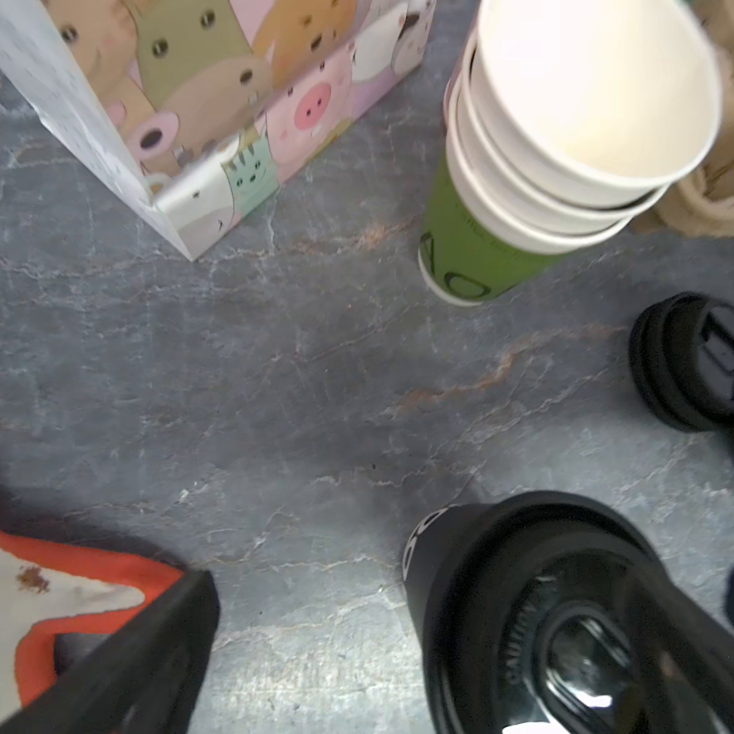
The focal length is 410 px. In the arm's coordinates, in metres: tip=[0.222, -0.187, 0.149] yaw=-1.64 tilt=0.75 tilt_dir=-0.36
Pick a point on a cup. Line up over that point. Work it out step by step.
Cup: pixel (597, 85)
Where the gripper would land: (344, 524)
Gap right in the picture ≈ 0.072 m
Gap up in the picture ≈ 0.155 m
Picture right, in the arm's axes = (cos(yaw), sin(yaw)) = (cos(-1.64), sin(-1.64)) = (-0.069, -0.998)
Picture up, in the arm's axes = (-sin(yaw), cos(yaw)) = (0.998, -0.069)
Move = gap right * picture right + gap up * picture up = 0.072 * (-0.069, -0.998) + 0.155 * (0.998, -0.069) = (0.150, -0.083) m
New position = tip + move = (0.222, -0.187) + (0.150, -0.083) = (0.372, -0.270) m
Distance to move = sqrt(0.150^2 + (-0.083)^2) = 0.171 m
Already lined up (within 0.02 m)? 0.171 >= 0.02, so no
